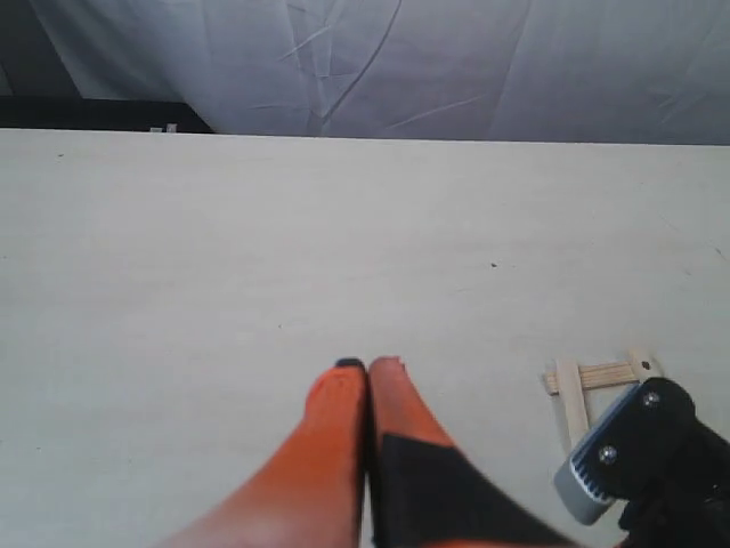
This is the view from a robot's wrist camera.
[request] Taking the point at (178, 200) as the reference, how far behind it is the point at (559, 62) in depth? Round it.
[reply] 19 cm.
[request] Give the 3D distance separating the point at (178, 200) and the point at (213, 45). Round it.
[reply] 27 cm.
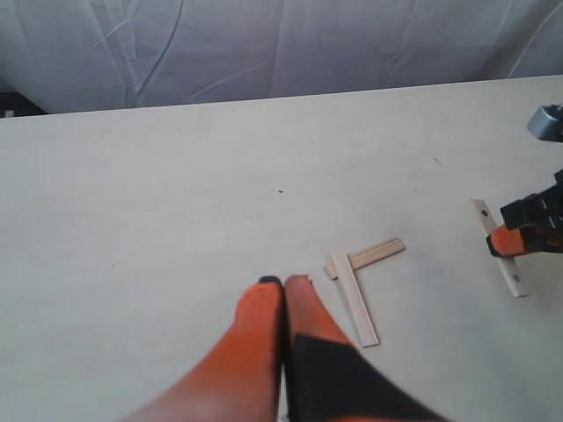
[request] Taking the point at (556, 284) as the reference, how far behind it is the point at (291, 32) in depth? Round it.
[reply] 23 cm.
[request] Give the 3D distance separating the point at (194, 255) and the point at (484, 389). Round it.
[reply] 33 cm.
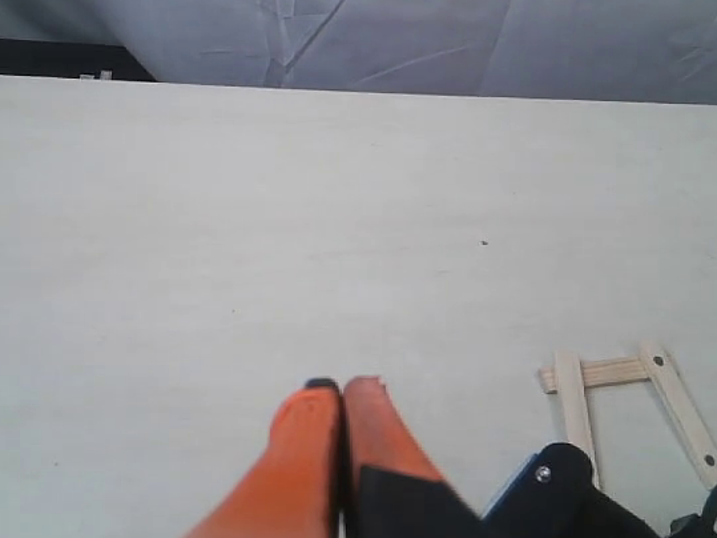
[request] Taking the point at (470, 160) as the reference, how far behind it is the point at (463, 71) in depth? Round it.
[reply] 19 cm.
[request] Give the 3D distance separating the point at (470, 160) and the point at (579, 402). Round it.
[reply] 26 cm.
